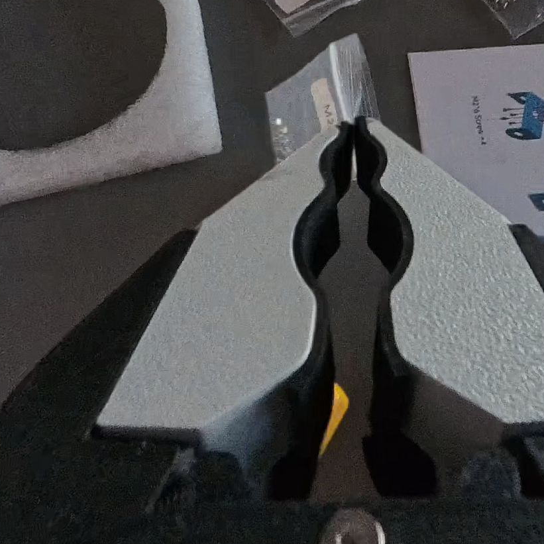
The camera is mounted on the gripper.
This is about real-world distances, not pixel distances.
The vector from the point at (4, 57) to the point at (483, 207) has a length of 20.9 cm.
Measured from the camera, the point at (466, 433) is 6.8 cm away.
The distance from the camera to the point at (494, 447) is 6.5 cm.
